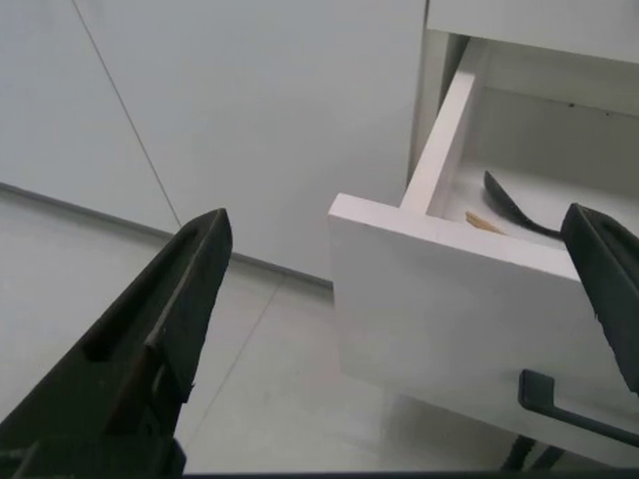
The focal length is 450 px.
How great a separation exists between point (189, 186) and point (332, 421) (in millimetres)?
411

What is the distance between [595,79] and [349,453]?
24.09 inches

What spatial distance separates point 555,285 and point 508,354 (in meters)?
0.080

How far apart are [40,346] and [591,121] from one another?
0.932m

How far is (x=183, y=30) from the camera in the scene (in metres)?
0.479

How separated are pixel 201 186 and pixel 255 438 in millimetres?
378

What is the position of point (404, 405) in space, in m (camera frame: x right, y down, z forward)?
(0.131, 0.256, 0.680)

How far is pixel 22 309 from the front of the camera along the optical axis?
0.859m

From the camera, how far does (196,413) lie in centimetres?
70.3

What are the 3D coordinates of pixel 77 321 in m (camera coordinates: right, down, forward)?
(-0.425, 0.145, 0.833)

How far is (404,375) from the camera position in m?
0.356

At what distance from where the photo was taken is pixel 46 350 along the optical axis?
806 mm

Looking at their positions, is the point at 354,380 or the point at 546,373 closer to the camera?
the point at 546,373

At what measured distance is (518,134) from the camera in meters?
0.545

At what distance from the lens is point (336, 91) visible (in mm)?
459

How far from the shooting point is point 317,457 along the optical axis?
643 millimetres

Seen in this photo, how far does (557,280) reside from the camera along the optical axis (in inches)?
8.43

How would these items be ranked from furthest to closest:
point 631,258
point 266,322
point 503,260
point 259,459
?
point 266,322, point 259,459, point 503,260, point 631,258

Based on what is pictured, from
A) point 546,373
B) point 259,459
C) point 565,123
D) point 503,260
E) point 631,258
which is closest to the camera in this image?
point 631,258

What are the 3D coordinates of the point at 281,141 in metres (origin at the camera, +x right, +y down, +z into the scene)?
(-0.044, -0.117, 0.541)

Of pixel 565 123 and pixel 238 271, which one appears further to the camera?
pixel 238 271

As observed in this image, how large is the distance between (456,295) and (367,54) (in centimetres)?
26.3

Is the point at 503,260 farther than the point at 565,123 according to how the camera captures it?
No
